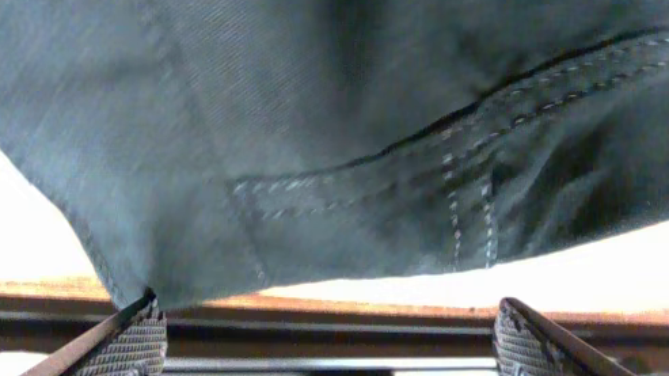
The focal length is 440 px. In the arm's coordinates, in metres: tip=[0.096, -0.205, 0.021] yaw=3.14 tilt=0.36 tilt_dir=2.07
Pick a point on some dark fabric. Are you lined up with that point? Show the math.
Dark fabric: at (300, 99)
Going straight down, the gripper lands at: (309, 204)
Gap right in the picture ≈ 0.000 m
Gap up in the picture ≈ 0.029 m
Picture right, in the arm's axes = (cos(yaw), sin(yaw)) = (cos(3.14), sin(3.14)) = (-1.000, 0.002)
Picture up, in the arm's axes = (-sin(yaw), cos(yaw)) = (-0.002, -1.000)
Move = gap right × picture right + gap up × picture up = 0.000 × (-1.000, 0.002) + 0.029 × (-0.002, -1.000) = (0.000, -0.029) m
Target = tip + move = (0.096, -0.205) + (0.000, -0.029) = (0.096, -0.234) m
Length of the move = √(0.000² + (-0.029)²) = 0.029 m
Lined up (within 0.02 m)? 0.029 ≥ 0.02, so no
